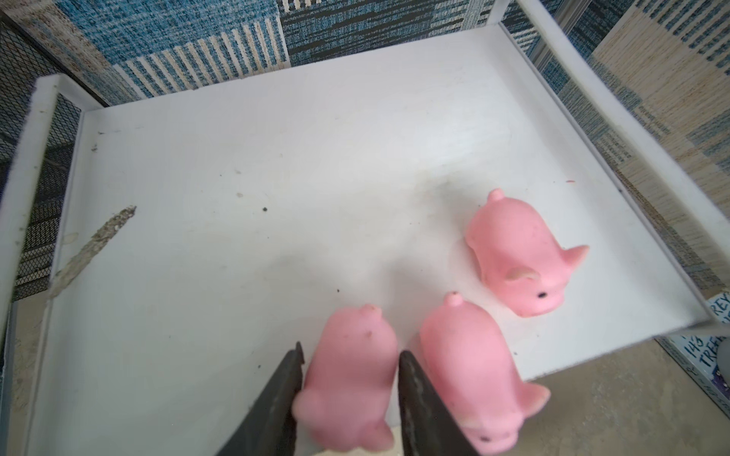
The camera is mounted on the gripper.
Q: Which is further into the scene, the point at (84,77) or the point at (501,409)? Answer in a sentence.
A: Given the point at (84,77) and the point at (501,409), the farther one from the lens is the point at (84,77).
Q: Kindly provide the distance between the point at (414,257) and the point at (613,304). Answer in a sentence.
A: Between the point at (414,257) and the point at (613,304), the distance is 0.090 m.
Q: What's the spatial distance between the point at (511,363) and the point at (49,370)? Answer in a sentence.
A: The point at (511,363) and the point at (49,370) sit about 0.185 m from each other.
Q: Check which of the point at (318,400) and the point at (613,304) is farther from the camera. Answer in a sentence.
A: Given the point at (318,400) and the point at (613,304), the farther one from the lens is the point at (613,304).
